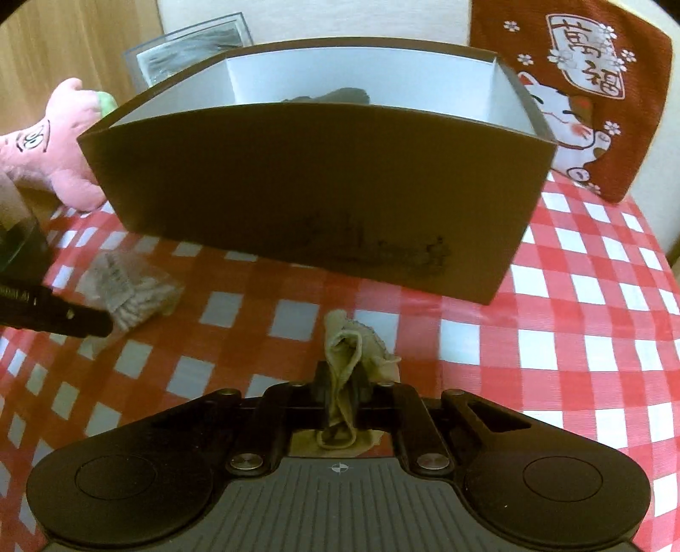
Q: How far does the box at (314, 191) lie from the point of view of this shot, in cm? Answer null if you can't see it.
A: 16.3 cm
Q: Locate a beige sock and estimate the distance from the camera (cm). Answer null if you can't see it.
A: (342, 374), 11.5 cm
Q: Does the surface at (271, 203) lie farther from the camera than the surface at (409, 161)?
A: Yes
